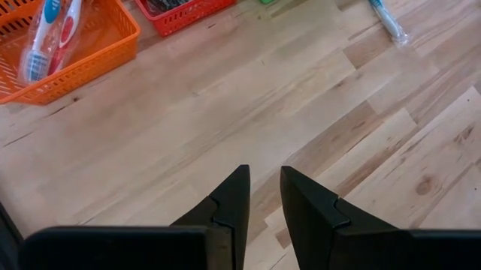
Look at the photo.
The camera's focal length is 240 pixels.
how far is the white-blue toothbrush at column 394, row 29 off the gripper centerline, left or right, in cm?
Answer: It's 23.8cm right.
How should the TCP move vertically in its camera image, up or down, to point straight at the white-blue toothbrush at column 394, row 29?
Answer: Camera frame says up.
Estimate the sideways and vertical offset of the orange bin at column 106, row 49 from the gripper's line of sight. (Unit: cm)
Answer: The move is 15.3cm left and 5.5cm up.
